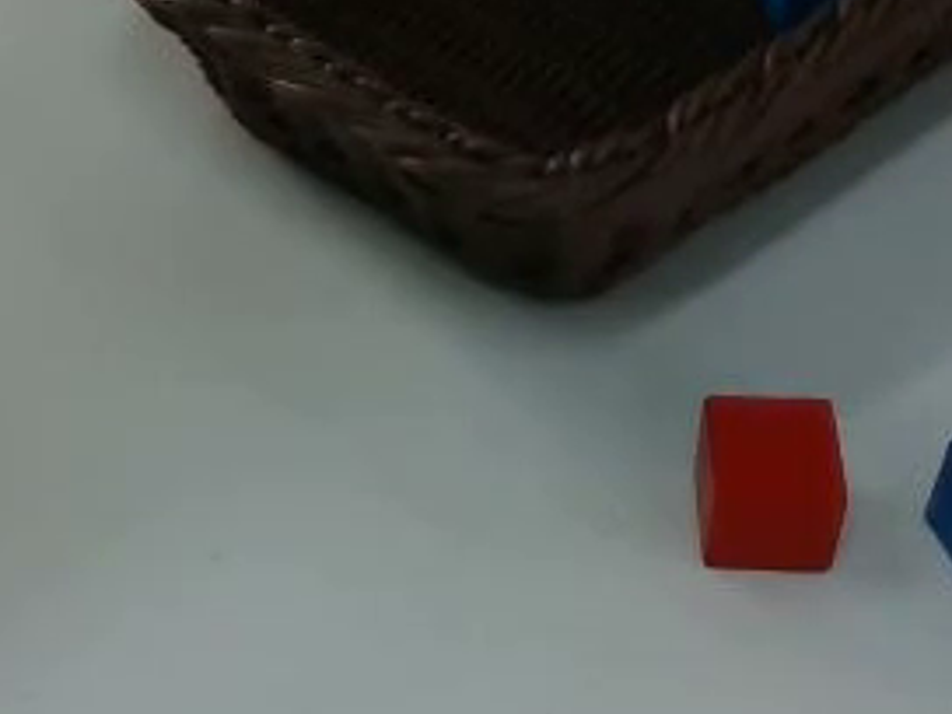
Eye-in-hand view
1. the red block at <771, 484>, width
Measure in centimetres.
3.1 centimetres
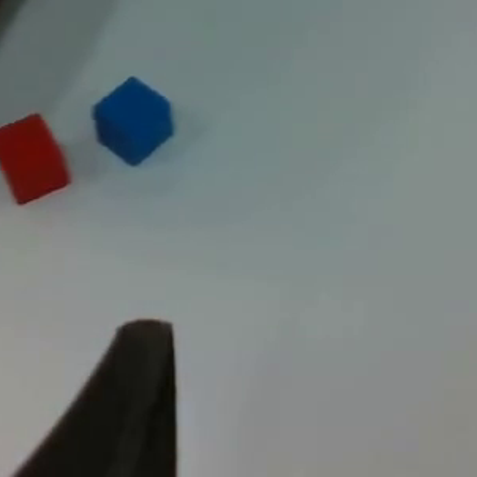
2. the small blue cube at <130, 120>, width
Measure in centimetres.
4.0 centimetres
